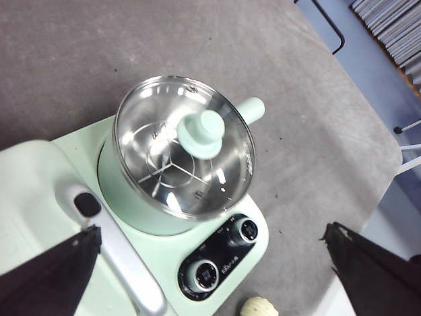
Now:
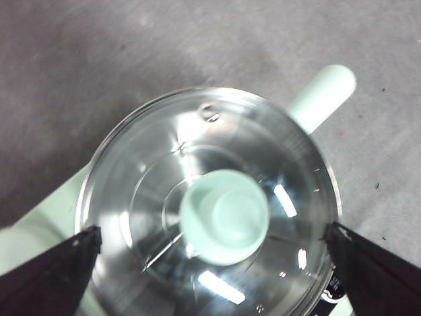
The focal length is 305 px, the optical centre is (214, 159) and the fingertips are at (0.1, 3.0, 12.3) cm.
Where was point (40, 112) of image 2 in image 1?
[48, 94]
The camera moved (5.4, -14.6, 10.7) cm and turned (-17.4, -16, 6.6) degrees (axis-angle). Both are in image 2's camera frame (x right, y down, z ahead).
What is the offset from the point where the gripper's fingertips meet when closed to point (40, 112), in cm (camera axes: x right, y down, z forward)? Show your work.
Same point in image 1: (48, 94)
Lens distortion: small
Corrected for the turn = (48, 94) rotated by (17.4, 16, -6.6) degrees = (124, 16)
Parallax in y = 16 - 112 = -96 px
Pixels from centre = 16 - 159 = -143 px
Depth = (focal length * move down - pixels from centre * move ahead) / parallax = (305 * (-14.6) - (-143) * 10.7) / (-96) = (-4453 - (-1530.1)) / (-96) = -2922.9 / (-96) = 30.4 cm
Right of the camera = (x - centre x) * depth / focal length = (40 - 214) * 30.4 / 305 = -17.3 cm
Down from the camera = (y - centre y) * depth / focal length = (112 - 159) * 30.4 / 305 = -4.7 cm
From the fingertips = (right, down, depth) - fingertips = (-17.3, -4.7, 30.4) - (0.1, 3.0, 12.3) = (-17.4, -7.7, 18.1) cm
Between the fingers? no
